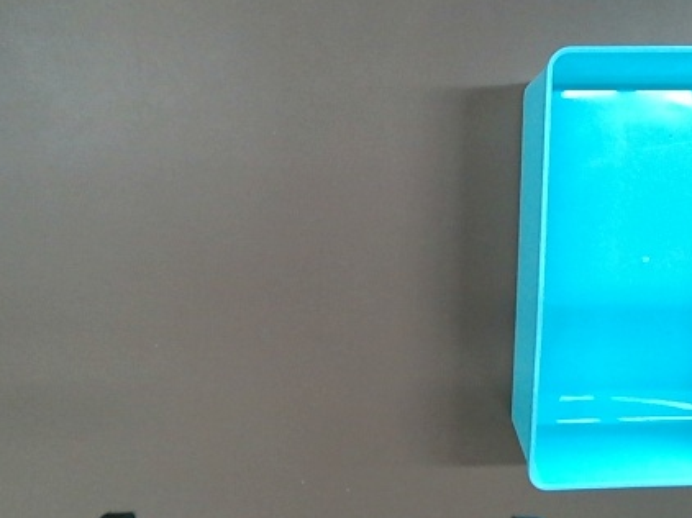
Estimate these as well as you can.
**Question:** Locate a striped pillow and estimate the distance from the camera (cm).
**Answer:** No striped pillow in view, so I can't say.

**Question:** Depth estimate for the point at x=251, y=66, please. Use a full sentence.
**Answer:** The distance from the camera to the point at x=251, y=66 comes out to 52.8 centimetres.

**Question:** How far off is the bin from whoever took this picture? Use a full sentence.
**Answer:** The bin sits 45.4 centimetres from the camera.

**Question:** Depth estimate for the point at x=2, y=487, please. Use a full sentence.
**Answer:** From where the picture was taken, the point at x=2, y=487 is about 58.5 centimetres away.

